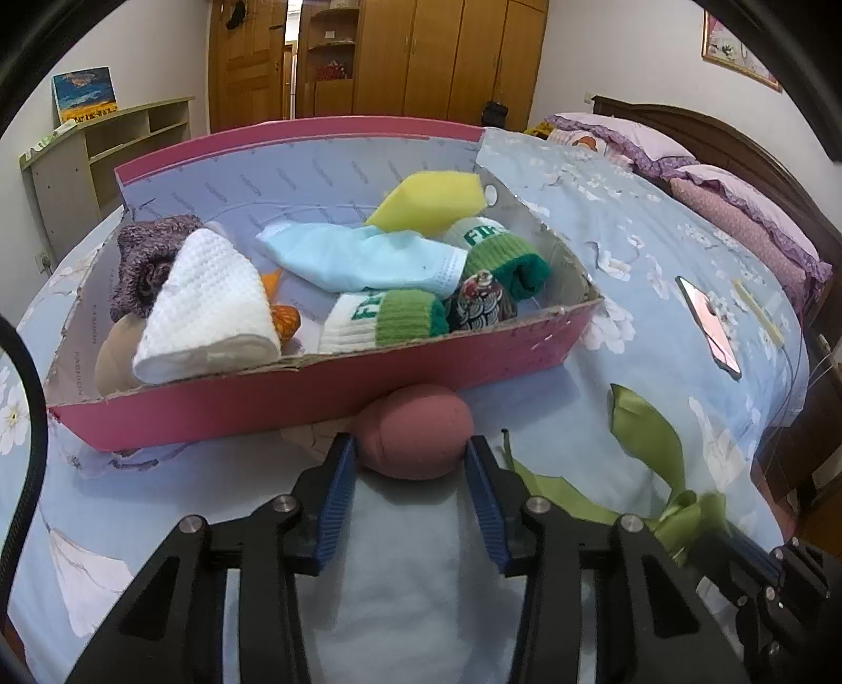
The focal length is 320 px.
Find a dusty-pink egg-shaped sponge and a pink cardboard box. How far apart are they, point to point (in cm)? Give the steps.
Dusty-pink egg-shaped sponge: pixel (416, 437), depth ≈ 10.9 cm
Pink cardboard box: pixel (316, 400), depth ≈ 11.7 cm
Gap in the image plane ≈ 3.9 cm
Depth gap = 11.7 − 10.9 = 0.8 cm
Straight-line distance = √(gap in the image plane² + depth gap²) = √(3.9² + 0.8²) = 4.0 cm
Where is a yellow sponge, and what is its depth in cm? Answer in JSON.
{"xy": [427, 200], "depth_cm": 16.1}
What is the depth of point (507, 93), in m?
2.070
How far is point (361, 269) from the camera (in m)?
0.151
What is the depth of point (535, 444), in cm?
14.1
